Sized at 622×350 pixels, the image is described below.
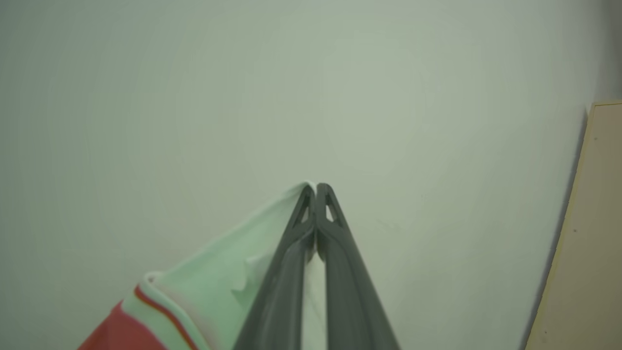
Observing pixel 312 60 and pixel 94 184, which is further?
pixel 312 60

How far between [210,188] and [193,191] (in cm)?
2.7

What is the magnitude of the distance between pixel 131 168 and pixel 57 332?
0.26 meters

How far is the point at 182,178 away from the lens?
393 mm

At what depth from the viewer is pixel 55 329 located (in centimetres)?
29.8

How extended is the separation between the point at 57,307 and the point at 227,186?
291 mm

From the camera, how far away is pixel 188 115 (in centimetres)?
39.3

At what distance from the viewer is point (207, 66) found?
400 millimetres

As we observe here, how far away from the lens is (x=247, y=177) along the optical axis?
430 mm

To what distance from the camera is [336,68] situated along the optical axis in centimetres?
47.4

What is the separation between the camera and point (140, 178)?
1.218 feet

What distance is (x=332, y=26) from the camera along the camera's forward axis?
1.533ft

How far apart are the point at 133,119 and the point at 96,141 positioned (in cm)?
6.2

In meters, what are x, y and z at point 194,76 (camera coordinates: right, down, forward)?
(-0.193, -0.163, 0.394)

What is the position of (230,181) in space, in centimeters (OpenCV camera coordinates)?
(-14.3, 1.2, 42.0)

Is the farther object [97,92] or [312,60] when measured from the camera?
[312,60]
